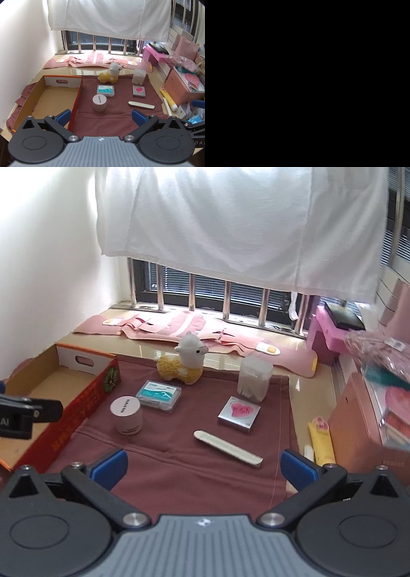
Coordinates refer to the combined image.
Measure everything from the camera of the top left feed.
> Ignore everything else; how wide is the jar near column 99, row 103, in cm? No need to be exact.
5
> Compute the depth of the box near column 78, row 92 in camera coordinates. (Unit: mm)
373
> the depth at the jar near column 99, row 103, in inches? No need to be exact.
14
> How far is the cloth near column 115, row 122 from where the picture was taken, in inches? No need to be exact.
14
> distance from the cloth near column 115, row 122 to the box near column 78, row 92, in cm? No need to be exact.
19
